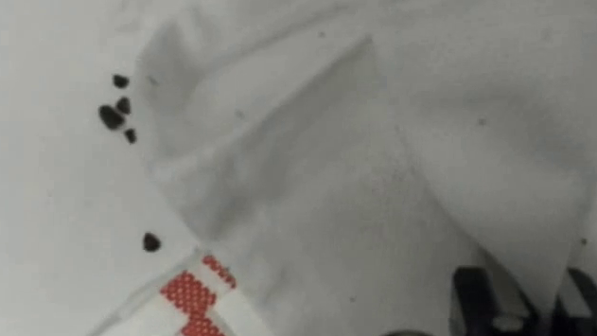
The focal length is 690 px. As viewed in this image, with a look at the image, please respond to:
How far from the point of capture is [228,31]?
199 millimetres

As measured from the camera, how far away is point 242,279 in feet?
0.648

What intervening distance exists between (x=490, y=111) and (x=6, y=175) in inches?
5.47

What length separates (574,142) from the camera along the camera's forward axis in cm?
15.4

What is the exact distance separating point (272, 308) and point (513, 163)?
7.9 centimetres

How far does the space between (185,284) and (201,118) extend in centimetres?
4.8

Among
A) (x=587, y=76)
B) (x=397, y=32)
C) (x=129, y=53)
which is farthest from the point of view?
(x=129, y=53)

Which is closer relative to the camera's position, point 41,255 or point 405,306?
point 405,306

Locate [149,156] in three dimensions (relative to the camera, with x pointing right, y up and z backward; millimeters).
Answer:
(-41, 3, -202)

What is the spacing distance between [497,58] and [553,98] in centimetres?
1.6

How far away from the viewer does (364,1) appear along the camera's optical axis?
0.635 feet

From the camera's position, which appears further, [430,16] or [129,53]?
[129,53]

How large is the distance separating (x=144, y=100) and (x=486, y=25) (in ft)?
0.318

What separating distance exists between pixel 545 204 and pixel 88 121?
13.0cm

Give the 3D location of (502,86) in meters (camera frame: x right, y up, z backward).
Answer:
(0.048, 0.019, -0.160)

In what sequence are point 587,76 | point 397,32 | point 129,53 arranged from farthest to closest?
point 129,53 > point 397,32 > point 587,76

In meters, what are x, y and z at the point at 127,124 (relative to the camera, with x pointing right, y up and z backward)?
(-0.048, 0.012, -0.207)

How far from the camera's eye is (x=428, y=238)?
17.5cm

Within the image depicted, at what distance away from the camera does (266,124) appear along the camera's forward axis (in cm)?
18.9

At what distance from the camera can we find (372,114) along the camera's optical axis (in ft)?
0.604

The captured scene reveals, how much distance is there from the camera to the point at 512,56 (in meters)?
0.160

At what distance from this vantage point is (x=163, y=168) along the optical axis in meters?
0.196

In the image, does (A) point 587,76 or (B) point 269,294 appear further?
(B) point 269,294
